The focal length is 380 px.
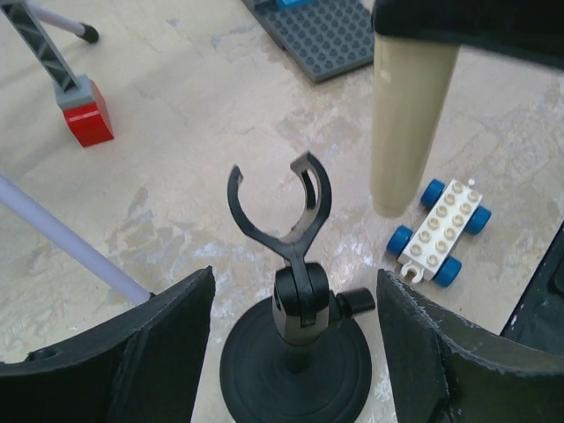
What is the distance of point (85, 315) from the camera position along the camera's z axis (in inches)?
12.69

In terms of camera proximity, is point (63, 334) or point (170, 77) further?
point (170, 77)

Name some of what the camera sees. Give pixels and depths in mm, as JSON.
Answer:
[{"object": "black mic stand", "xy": [295, 369], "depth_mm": 277}, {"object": "grey baseplate", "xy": [324, 31], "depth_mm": 468}, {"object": "white wheeled brick", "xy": [438, 228], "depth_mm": 318}, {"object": "red brick", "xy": [87, 121], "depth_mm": 391}]

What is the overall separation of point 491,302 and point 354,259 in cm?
12.4

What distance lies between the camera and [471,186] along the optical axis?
0.371m

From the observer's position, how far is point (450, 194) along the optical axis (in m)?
0.331

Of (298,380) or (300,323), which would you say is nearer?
(300,323)

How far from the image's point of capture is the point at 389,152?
0.188 meters

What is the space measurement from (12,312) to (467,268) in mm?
389

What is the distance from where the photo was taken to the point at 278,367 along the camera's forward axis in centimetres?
28.3

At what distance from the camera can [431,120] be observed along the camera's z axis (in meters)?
0.165

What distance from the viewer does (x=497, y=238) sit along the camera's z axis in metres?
0.341

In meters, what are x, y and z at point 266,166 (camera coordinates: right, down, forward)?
(-0.015, -0.046, 0.393)

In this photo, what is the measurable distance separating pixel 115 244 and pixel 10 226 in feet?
0.335

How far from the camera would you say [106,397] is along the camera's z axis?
0.236 feet

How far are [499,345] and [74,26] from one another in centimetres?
53.5

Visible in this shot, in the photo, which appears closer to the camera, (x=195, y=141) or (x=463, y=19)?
(x=463, y=19)

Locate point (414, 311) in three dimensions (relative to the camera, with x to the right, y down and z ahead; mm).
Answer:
(35, 26, 95)
